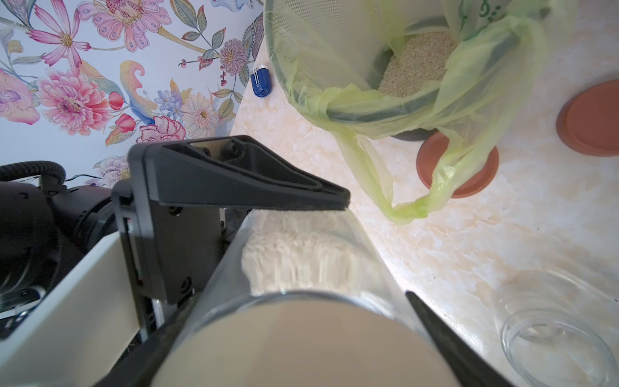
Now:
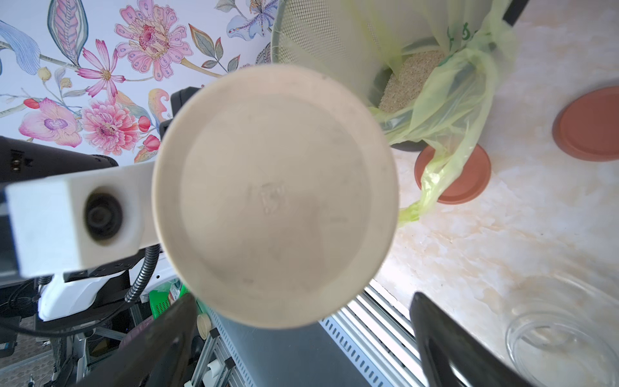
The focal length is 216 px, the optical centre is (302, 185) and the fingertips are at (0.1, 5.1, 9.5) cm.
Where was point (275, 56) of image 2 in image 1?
[268, 24]
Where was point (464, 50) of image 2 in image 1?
[506, 18]
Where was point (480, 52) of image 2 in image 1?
[529, 20]
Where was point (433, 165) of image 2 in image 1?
[448, 157]
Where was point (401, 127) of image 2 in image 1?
[419, 112]
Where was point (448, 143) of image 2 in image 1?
[467, 133]
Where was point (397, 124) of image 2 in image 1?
[416, 107]
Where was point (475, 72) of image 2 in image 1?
[518, 45]
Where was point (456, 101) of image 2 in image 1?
[488, 82]
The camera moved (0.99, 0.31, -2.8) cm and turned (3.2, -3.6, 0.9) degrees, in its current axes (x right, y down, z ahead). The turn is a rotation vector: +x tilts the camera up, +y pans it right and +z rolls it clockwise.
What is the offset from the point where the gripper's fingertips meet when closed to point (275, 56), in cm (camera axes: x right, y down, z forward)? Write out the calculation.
In image 1: (268, 24)
Lens distortion: small
Corrected for the turn = (268, 24) rotated by (-3.2, 3.6, -0.9) degrees = (281, 44)
Shift in y = 44 - 56 = -12 px
Pixels from centre = 44 - 185 = -141 px
Depth = (focal length * move down - pixels from centre * move ahead) / shift = (216 * 0.31 - (-141) * (-2.8)) / (-12) = (66.96 - 394.8) / (-12) = -327.84 / (-12) = 27.3 cm
Right of the camera: about -3.4 cm
Down from the camera: about -15.1 cm
From the fingertips = (right, down, depth) - fingertips = (-3.4, -15.1, 27.3) - (0.1, 5.1, 9.5) = (-3.5, -20.2, 17.8) cm
Is that point where the fingertips would close? no
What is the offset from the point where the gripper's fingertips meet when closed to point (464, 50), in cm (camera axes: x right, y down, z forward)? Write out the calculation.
In image 1: (506, 18)
Lens distortion: small
Corrected for the turn = (506, 18) rotated by (-3.2, 3.6, -0.9) degrees = (521, 24)
Shift in x = 521 - 464 = 57 px
Pixels from centre = 521 - 302 = 219 px
Depth = (focal length * move right - pixels from centre * move ahead) / shift = (216 * 0.99 - 219 * (-2.8)) / 57 = (213.84 - (-613.2)) / 57 = 827.04 / 57 = 14.5 cm
Right of the camera: about 10.9 cm
Down from the camera: about -8.5 cm
From the fingertips = (right, down, depth) - fingertips = (10.9, -8.5, 14.5) - (0.1, 5.1, 9.5) = (10.8, -13.6, 5.0) cm
Is that point where the fingertips would close? no
